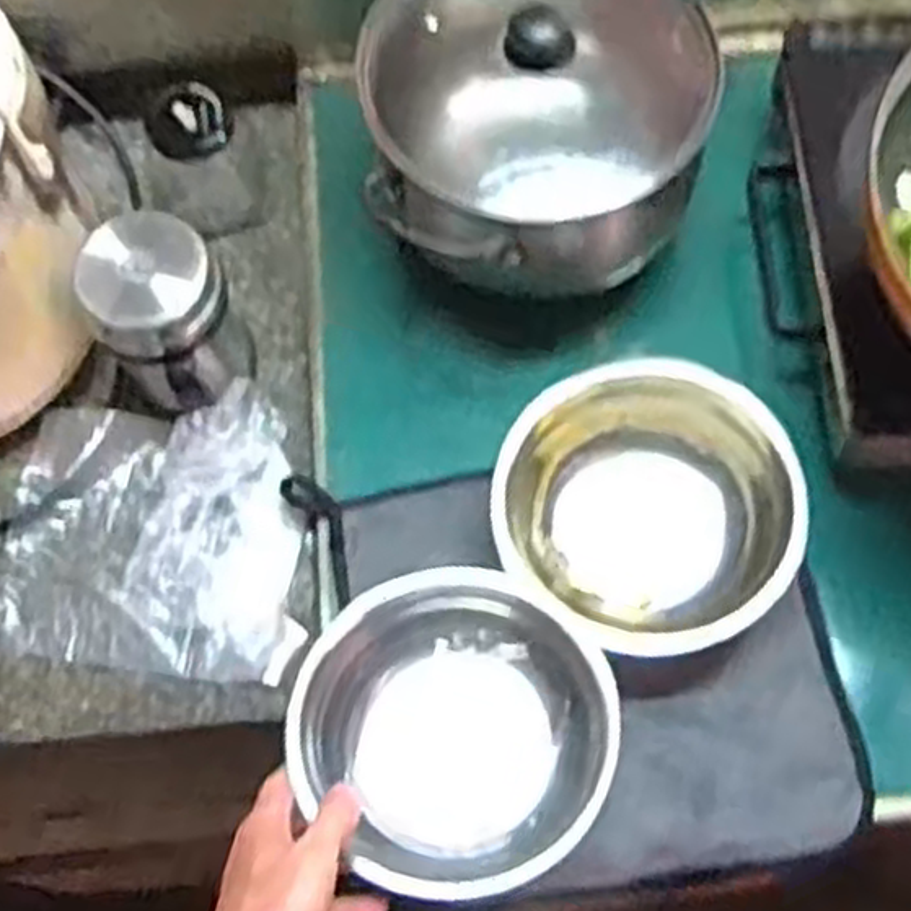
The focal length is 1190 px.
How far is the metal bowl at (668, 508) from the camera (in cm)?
74.4
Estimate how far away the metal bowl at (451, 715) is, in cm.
70.2
